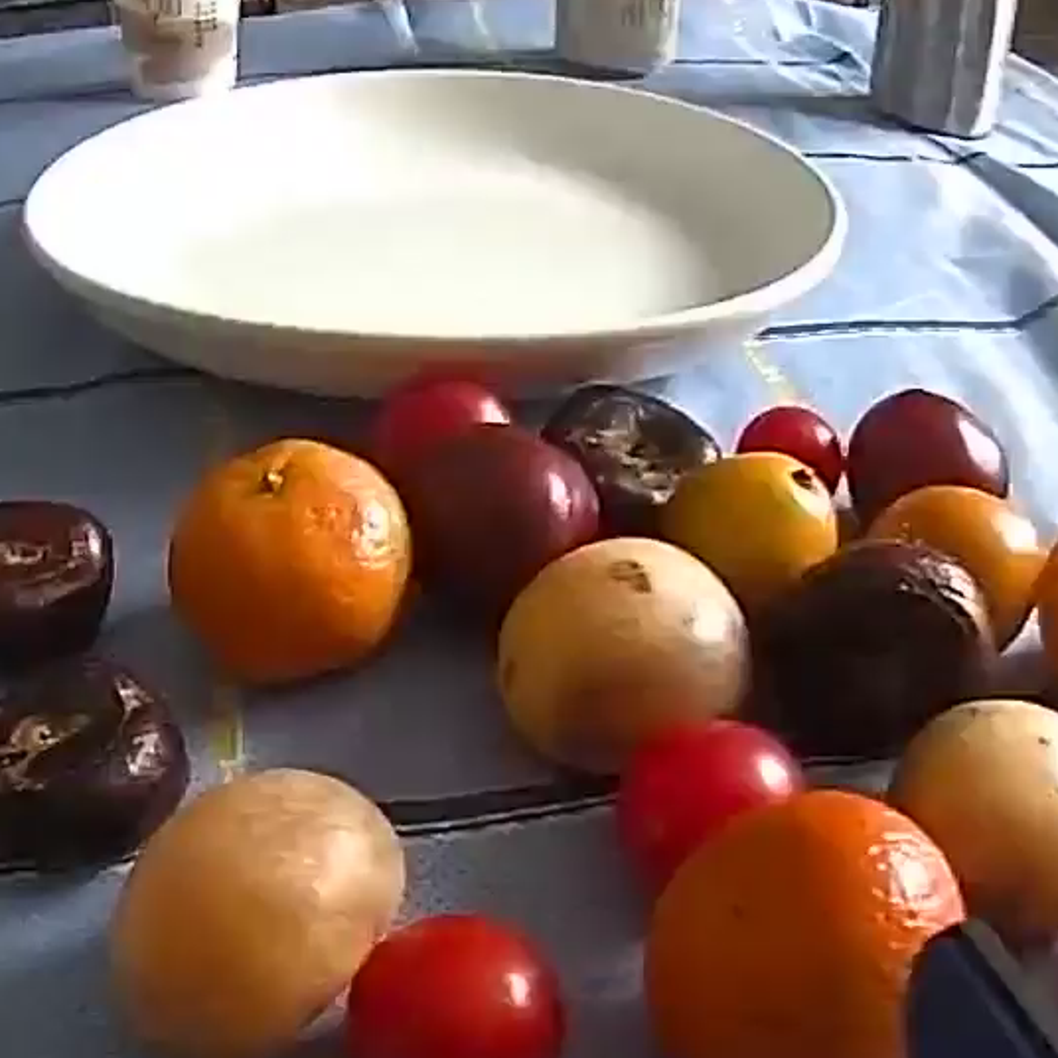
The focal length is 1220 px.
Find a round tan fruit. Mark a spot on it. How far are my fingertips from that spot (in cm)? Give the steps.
Where the fingertips would meet: at (402, 917), depth ≈ 13.1 cm
Round tan fruit: at (251, 906), depth ≈ 15.5 cm
Forward = object depth - fingertip depth = 15.5 - 13.1 = 2.4 cm
Right of the fingertips ≈ -2.0 cm
Down from the fingertips ≈ 0.5 cm
Total distance = √(forward² + right² + down²) = √(2.4² + (-2.0)² + 0.5²) = 3.2 cm
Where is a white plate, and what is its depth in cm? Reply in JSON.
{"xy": [318, 229], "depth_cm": 40.8}
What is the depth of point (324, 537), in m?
0.220
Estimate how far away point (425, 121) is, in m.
0.461
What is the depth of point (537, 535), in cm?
23.1
